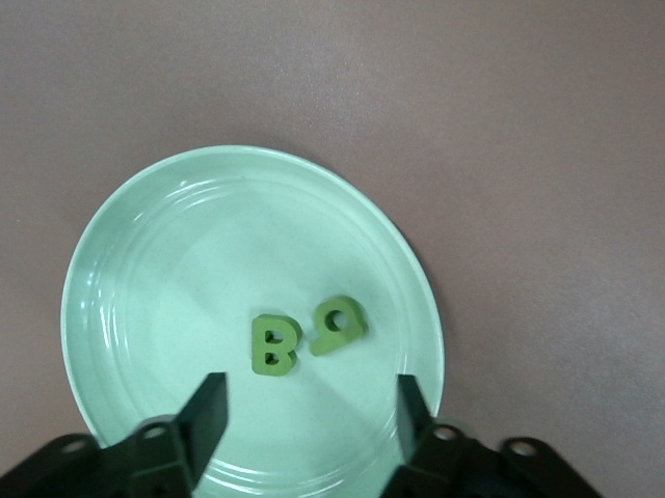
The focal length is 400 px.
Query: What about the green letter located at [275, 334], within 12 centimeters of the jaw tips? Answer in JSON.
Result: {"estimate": true}
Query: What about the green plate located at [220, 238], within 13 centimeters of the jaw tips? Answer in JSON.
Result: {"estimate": true}
